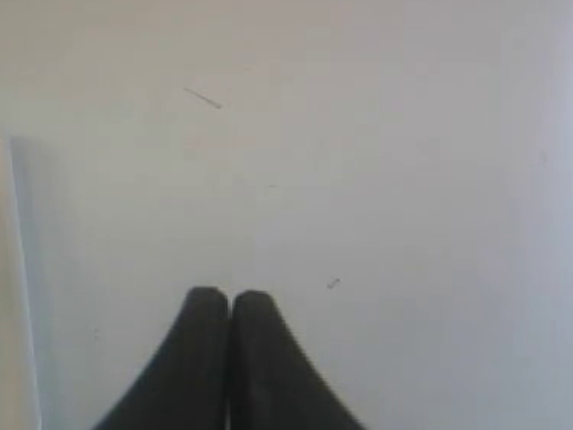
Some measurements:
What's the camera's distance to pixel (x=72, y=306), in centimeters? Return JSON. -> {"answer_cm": 33.3}
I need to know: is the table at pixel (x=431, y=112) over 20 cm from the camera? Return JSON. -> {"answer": true}
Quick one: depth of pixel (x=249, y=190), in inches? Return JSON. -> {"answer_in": 15.4}
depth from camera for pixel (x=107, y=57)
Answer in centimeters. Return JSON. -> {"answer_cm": 50.0}
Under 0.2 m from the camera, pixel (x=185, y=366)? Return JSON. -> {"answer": true}
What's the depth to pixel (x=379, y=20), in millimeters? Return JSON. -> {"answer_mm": 535}
